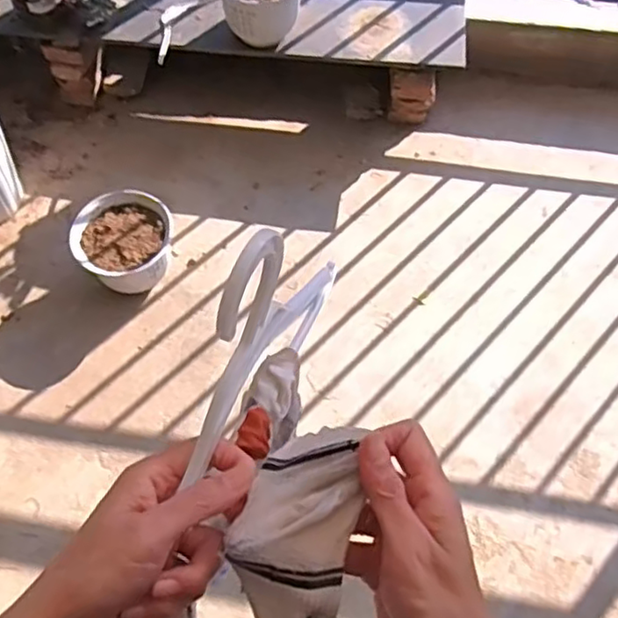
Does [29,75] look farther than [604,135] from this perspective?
Yes

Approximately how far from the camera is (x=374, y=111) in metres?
1.928

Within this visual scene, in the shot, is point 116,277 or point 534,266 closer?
point 116,277

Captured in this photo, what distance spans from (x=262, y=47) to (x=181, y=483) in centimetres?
153.6

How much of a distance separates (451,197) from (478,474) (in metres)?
0.733

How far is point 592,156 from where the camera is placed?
185.1cm

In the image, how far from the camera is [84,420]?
153.4 cm

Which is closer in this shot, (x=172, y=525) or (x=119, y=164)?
(x=172, y=525)

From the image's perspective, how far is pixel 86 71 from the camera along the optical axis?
182.0 cm

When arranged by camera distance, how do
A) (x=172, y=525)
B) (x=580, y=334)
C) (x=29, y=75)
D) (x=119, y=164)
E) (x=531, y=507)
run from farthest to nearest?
(x=29, y=75) → (x=119, y=164) → (x=580, y=334) → (x=531, y=507) → (x=172, y=525)

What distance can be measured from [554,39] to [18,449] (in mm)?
1812

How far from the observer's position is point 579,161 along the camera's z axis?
182.0cm

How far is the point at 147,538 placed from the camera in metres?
0.325

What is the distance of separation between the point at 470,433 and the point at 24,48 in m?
1.814

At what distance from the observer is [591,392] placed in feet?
5.060

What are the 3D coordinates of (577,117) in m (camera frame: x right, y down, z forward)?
(0.815, -0.586, 1.976)

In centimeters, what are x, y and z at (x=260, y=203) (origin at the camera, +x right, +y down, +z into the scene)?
(-13.5, -29.2, 176.8)

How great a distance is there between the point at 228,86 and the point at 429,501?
181.3 cm

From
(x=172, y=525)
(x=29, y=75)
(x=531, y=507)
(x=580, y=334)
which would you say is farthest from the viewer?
(x=29, y=75)

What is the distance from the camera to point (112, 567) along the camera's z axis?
321mm

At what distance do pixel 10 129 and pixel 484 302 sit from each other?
141.5 cm

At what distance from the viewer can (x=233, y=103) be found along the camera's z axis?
6.424 feet

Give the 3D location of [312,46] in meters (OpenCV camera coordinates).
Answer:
(0.010, -0.683, 1.659)
